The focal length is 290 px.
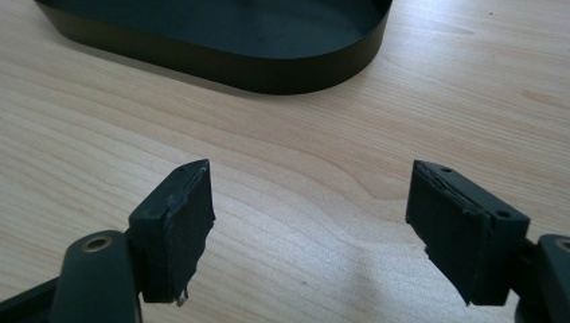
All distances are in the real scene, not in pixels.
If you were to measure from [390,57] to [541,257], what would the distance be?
17.6 cm

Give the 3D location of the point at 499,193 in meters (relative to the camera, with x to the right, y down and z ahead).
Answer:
(0.113, 0.017, 0.152)

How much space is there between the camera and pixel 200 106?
19.1cm

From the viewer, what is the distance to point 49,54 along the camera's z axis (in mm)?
225

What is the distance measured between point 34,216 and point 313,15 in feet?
0.752

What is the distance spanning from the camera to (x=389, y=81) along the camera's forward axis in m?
0.196

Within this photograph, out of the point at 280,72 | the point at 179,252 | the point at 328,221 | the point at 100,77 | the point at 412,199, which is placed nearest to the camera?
the point at 179,252

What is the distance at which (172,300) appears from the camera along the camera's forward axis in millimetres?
69

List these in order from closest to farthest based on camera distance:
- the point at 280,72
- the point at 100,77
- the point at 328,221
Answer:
the point at 328,221, the point at 280,72, the point at 100,77

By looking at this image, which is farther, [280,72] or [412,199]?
[280,72]

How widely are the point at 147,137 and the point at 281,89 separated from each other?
8.9 cm

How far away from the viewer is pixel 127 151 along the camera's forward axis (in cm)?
17.5

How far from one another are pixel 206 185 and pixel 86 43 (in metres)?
0.213

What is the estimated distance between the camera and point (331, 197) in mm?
155

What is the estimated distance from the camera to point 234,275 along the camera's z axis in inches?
5.38

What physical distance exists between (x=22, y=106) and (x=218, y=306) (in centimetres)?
19.2

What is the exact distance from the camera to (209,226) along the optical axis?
0.094 m

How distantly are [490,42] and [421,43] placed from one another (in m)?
0.049

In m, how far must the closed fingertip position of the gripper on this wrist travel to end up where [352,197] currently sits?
0.051

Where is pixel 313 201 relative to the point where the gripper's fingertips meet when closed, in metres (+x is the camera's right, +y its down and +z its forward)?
(0.007, 0.014, 0.041)

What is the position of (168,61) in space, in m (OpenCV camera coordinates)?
(-0.081, -0.070, 0.203)

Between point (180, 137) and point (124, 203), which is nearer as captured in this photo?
point (124, 203)

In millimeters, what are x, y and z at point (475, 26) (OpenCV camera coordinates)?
(146, -103, 221)

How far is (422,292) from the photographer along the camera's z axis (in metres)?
0.129

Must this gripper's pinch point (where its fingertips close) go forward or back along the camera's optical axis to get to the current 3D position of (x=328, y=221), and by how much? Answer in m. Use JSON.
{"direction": "forward", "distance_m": 0.036}

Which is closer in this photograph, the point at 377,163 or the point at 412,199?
the point at 412,199

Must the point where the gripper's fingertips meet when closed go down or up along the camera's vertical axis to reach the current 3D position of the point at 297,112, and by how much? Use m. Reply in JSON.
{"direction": "up", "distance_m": 0.037}
